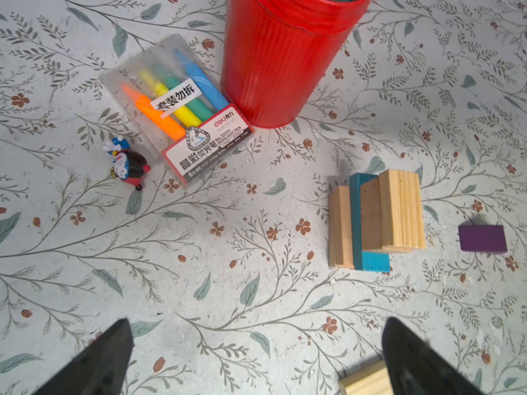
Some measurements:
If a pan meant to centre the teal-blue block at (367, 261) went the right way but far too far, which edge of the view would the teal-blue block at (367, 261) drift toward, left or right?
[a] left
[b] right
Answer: a
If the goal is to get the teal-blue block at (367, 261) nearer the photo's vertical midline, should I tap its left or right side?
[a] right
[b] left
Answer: a
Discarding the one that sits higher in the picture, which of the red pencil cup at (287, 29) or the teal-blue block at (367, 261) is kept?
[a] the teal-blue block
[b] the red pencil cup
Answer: a
